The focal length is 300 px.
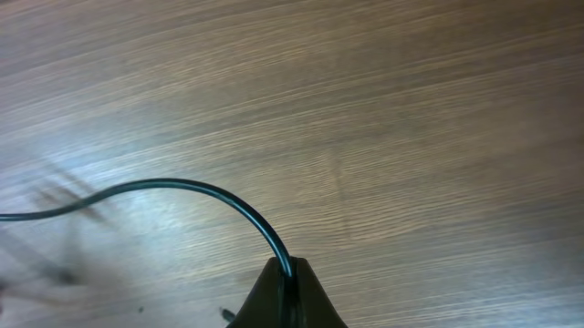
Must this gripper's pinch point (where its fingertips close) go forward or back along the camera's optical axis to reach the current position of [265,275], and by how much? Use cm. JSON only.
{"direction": "back", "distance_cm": 1.7}

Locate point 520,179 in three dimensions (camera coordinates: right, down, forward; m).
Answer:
(0.227, 0.015, 0.287)

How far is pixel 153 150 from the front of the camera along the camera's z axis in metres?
0.329

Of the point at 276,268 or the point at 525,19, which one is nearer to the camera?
the point at 276,268

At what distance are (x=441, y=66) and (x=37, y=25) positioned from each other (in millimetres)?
474

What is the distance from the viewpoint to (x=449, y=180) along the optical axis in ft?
0.962

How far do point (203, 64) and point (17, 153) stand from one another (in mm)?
246

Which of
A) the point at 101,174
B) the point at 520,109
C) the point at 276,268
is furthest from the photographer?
the point at 101,174

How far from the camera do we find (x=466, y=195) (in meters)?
0.290

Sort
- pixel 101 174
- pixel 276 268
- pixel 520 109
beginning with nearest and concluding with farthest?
pixel 276 268 → pixel 520 109 → pixel 101 174

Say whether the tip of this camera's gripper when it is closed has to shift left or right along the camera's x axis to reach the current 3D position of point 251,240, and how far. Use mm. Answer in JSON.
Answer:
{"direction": "left", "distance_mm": 39}

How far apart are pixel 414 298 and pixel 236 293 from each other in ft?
0.581

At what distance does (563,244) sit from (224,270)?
13.01 inches

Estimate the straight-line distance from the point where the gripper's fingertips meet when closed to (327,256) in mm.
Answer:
216

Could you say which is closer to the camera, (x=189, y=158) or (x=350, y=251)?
(x=350, y=251)

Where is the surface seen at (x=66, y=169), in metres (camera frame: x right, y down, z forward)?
(-0.257, 0.007, 0.338)

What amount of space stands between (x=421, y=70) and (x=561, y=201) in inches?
7.24

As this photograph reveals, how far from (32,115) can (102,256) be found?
0.627 ft

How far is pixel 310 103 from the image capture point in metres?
0.316

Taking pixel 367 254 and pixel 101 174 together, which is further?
pixel 101 174

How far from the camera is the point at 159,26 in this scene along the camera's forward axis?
34.3 centimetres

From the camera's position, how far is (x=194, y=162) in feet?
1.058

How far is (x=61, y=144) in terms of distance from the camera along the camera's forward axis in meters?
0.342

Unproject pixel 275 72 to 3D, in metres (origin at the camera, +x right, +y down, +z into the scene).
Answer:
(-0.015, -0.099, 0.323)

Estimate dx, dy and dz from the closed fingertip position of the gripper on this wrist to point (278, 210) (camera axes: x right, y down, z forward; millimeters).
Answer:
(-10, 14, 213)

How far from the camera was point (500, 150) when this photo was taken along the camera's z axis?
0.955 ft

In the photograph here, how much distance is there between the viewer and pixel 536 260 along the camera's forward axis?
27.8 cm
